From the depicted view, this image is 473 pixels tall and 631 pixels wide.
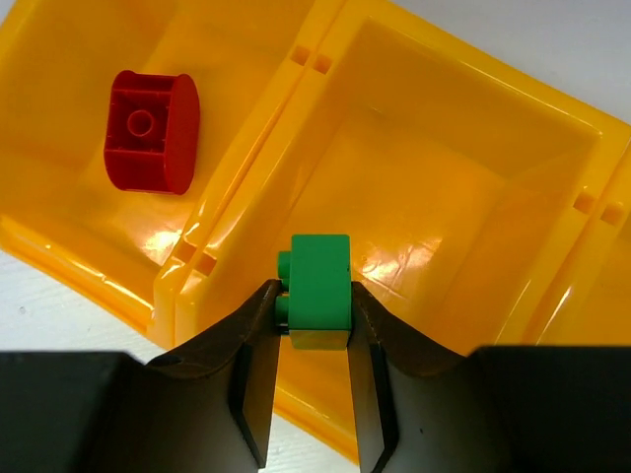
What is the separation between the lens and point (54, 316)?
0.745ft

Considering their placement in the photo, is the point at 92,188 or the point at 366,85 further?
the point at 92,188

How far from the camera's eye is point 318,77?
14.8cm

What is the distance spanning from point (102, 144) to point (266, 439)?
19.6 centimetres

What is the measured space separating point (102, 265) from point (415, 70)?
17.0 cm

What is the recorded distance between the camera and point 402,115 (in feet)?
0.66

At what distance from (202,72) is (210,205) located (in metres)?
0.12

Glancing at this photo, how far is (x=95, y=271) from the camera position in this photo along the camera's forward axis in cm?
18.5

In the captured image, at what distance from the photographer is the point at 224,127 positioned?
0.743 feet

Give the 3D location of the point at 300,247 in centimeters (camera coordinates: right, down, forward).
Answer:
(-0.4, 0.4, 12.6)

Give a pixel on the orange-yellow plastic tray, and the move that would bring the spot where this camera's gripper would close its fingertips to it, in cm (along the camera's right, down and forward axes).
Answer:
(247, 168), offset (-2.4, -4.6, -0.1)

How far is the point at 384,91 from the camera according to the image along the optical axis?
185 mm

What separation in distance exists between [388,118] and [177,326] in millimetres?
150

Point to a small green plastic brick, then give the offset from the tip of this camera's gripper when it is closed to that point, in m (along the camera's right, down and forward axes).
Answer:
[321, 276], offset (0.003, -0.008, -0.028)

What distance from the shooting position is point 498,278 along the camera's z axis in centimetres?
16.5

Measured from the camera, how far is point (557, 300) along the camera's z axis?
138 mm

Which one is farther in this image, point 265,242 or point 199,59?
point 199,59

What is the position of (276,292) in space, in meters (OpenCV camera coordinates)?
(-0.012, 0.020, 0.135)

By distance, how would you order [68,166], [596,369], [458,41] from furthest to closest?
[68,166] → [458,41] → [596,369]
